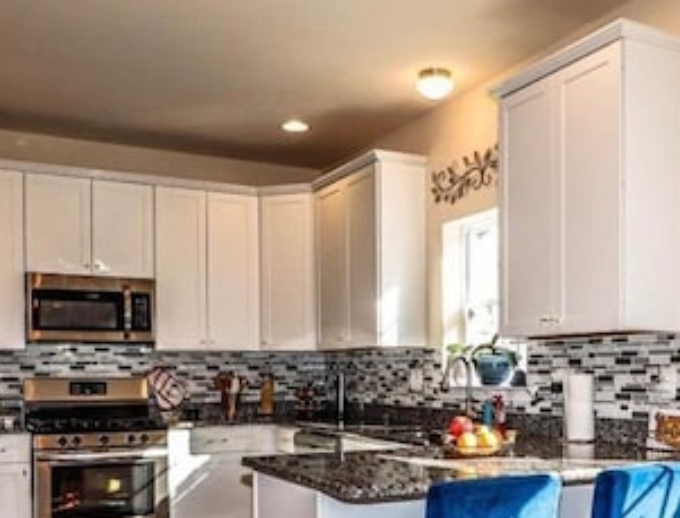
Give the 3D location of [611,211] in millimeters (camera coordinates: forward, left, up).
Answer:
(3159, -1037, 177)

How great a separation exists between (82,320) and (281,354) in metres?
1.54

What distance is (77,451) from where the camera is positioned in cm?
489

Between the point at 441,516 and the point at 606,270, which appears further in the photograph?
the point at 606,270

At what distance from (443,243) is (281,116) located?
4.27ft

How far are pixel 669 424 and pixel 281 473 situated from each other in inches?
61.1

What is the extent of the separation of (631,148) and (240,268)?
3.31 meters

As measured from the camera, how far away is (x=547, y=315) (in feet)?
11.3

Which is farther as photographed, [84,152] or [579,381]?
[84,152]

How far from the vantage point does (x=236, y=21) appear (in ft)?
12.8

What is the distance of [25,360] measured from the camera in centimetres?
556

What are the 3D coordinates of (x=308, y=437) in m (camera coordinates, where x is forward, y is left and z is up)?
(5.04, 0.19, -1.09)

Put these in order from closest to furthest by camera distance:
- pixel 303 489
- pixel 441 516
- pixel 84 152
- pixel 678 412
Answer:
pixel 441 516 < pixel 303 489 < pixel 678 412 < pixel 84 152

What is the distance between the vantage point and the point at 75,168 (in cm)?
560

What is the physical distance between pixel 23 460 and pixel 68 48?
226 centimetres

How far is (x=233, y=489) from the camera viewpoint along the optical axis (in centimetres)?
530

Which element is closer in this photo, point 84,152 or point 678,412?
point 678,412

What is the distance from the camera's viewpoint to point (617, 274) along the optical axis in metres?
3.10

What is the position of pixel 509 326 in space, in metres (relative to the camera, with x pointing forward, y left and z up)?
(3.72, -0.77, -0.31)

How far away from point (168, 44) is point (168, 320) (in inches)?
81.2

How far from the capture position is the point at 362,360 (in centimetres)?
587

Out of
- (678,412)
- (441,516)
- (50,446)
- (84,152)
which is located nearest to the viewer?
(441,516)

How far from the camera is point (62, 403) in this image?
554cm
